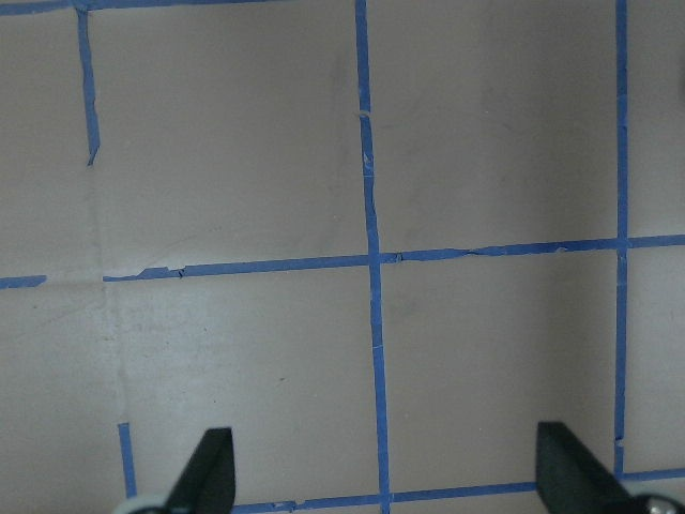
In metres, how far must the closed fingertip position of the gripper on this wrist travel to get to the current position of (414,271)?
0.32

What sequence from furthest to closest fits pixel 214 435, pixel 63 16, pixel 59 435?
pixel 59 435 → pixel 63 16 → pixel 214 435

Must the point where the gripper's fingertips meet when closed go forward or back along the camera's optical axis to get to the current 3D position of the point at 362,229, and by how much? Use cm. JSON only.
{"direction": "forward", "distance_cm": 30.2}

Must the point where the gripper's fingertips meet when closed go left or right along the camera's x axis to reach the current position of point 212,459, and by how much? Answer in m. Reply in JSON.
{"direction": "left", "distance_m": 0.045}

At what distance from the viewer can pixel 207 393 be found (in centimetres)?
47.4

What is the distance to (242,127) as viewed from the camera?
44.7 cm

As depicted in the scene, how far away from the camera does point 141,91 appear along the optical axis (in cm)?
43.9

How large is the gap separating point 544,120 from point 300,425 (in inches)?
14.48

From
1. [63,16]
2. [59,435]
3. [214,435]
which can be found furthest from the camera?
[59,435]

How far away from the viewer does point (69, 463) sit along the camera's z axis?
0.48 meters

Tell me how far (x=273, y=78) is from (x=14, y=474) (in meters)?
0.45

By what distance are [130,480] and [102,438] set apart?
0.05m

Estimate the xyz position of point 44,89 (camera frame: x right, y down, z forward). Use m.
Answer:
(-0.264, -0.147, 0.435)

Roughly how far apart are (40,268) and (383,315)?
1.047 ft

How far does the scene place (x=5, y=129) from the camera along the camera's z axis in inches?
17.23

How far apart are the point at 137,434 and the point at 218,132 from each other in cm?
29.6

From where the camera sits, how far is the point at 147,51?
1.428 feet

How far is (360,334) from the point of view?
474 millimetres

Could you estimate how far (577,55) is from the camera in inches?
17.76

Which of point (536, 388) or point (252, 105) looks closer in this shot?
point (252, 105)

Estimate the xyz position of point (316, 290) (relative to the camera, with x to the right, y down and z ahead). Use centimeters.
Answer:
(-2.7, 3.2, 46.7)

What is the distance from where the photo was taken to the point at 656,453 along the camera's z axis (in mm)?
501

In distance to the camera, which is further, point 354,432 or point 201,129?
point 354,432

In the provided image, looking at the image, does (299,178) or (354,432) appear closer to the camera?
(299,178)

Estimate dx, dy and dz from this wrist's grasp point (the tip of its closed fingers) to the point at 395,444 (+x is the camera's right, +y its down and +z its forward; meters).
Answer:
(0.038, 0.127, 0.329)

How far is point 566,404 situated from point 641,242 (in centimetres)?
17.3

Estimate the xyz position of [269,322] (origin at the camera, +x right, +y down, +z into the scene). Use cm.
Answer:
(-7.1, 6.2, 46.9)
